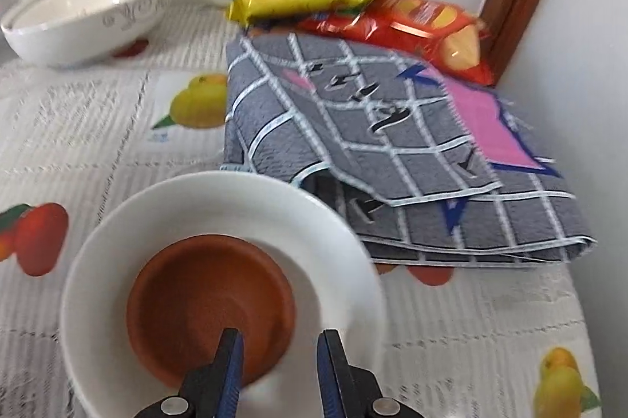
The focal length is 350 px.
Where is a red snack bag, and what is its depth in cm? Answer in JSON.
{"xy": [422, 27], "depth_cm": 27.1}
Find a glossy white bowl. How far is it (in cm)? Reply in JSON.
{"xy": [331, 233], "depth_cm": 14.5}
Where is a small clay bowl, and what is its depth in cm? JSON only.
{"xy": [210, 307], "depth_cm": 15.1}
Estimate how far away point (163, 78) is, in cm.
27.0
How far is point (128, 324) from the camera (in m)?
0.135
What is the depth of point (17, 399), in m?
0.140
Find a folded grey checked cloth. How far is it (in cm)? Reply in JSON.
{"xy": [399, 159], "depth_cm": 21.4}
